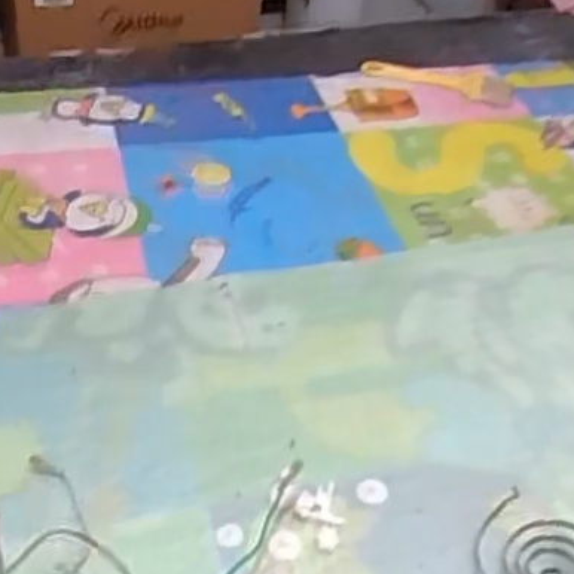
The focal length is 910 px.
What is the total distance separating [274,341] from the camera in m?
0.72

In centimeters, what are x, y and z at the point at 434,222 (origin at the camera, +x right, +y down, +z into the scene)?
(13.7, -6.0, 83.8)

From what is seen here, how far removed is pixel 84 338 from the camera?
0.70 m

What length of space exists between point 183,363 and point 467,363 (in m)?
0.21

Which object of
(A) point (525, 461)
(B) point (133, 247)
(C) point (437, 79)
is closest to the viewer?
(A) point (525, 461)

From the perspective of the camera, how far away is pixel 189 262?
2.534 ft

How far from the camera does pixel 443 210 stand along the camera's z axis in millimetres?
849

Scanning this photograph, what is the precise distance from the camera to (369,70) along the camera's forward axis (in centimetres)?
101.5

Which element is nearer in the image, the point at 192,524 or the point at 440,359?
the point at 192,524

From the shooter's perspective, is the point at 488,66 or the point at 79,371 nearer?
the point at 79,371

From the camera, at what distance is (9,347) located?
2.237 ft

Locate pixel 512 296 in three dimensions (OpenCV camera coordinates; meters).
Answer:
(0.188, 0.008, 0.761)

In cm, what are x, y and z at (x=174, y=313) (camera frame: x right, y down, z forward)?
(-8.8, 2.0, 71.8)

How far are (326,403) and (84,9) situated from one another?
2.660 ft

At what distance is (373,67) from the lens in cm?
102.0

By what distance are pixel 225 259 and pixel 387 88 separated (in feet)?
1.10

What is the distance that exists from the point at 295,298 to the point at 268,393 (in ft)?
0.34

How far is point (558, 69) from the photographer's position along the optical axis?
1.09m

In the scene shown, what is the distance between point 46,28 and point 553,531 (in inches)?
38.31

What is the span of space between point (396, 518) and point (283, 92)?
1.775 ft

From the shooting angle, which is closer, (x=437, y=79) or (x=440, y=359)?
(x=440, y=359)

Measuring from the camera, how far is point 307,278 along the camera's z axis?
2.512 feet

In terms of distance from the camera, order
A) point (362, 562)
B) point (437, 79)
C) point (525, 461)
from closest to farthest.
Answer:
point (362, 562) → point (525, 461) → point (437, 79)
